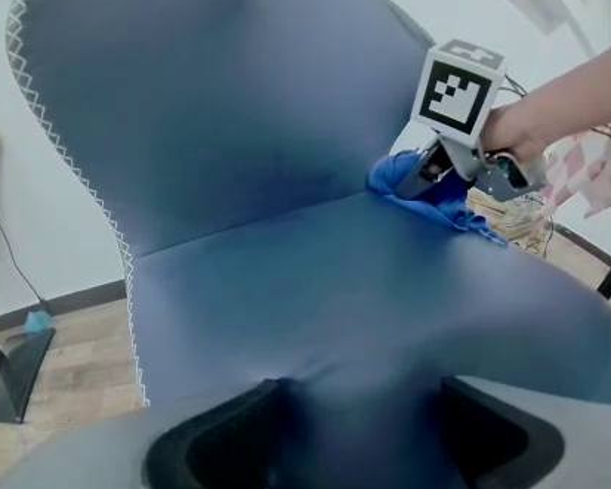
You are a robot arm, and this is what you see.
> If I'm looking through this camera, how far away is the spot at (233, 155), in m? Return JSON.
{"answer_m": 0.224}
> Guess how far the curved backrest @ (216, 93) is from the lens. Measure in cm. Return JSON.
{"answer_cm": 18.9}
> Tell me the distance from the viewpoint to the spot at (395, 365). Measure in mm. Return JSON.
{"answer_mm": 107}
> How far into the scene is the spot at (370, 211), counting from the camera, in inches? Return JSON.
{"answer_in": 11.0}
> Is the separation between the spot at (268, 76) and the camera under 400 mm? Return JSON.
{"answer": true}
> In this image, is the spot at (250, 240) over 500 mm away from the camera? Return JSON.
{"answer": false}
